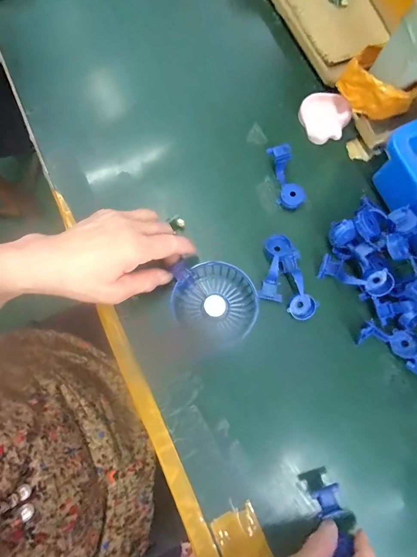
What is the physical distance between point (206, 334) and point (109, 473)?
18.5 cm

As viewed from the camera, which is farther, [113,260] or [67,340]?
[67,340]

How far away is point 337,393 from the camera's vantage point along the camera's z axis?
0.370 metres

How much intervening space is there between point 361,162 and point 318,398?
0.300 meters

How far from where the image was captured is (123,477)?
1.172ft

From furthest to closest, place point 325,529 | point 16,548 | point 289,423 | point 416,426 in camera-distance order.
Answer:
point 289,423 > point 416,426 > point 325,529 > point 16,548

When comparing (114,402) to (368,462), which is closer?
(368,462)

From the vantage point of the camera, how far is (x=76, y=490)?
289 mm

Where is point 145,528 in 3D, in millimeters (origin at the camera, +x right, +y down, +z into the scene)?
(-80, 317, 389)

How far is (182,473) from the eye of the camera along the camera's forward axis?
315 millimetres

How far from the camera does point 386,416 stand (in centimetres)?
33.2

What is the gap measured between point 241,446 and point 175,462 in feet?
0.456

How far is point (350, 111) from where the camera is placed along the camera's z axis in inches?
14.81

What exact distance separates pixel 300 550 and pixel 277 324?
0.719 feet

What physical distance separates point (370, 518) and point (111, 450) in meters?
0.294

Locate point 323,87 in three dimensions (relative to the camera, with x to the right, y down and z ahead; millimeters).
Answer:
(151, -250, 403)

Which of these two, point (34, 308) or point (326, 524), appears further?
point (34, 308)

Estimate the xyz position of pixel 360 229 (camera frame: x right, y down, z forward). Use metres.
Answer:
(0.158, -0.051, 0.320)

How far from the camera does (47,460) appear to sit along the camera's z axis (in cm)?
28.5

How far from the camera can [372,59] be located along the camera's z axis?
0.358m

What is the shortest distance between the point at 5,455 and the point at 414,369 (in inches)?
15.27

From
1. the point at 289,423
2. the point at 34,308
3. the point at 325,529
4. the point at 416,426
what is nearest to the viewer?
the point at 325,529

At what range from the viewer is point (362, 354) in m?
0.350
